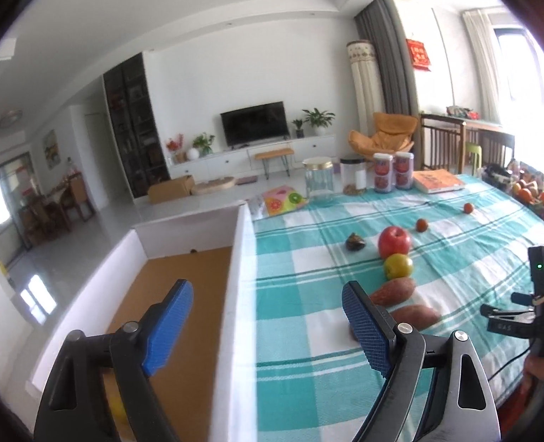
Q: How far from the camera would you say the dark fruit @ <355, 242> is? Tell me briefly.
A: It's about 16.3 inches away.
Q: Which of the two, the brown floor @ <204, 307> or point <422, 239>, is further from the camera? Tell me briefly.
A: Point <422, 239> is the farther one.
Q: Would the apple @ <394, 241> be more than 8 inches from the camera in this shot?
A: yes
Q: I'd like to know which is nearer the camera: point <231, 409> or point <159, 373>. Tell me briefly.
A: point <231, 409>
